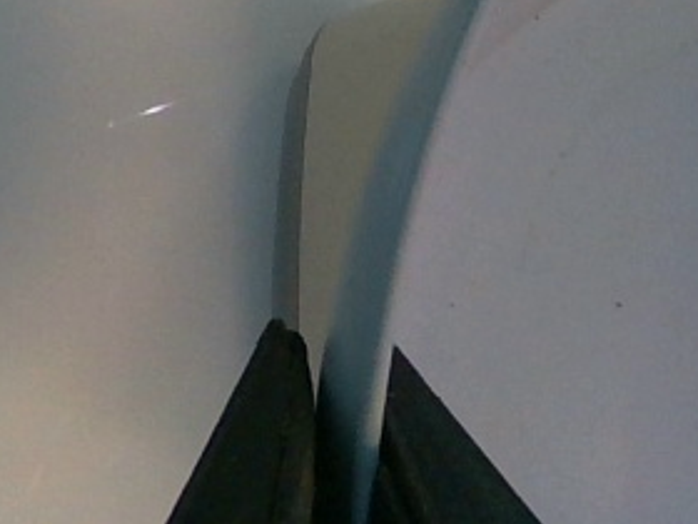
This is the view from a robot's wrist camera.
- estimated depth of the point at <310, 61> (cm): 52.5
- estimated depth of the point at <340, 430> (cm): 8.6
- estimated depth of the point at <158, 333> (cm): 44.1
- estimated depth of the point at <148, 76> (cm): 45.3
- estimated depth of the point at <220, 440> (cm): 8.0
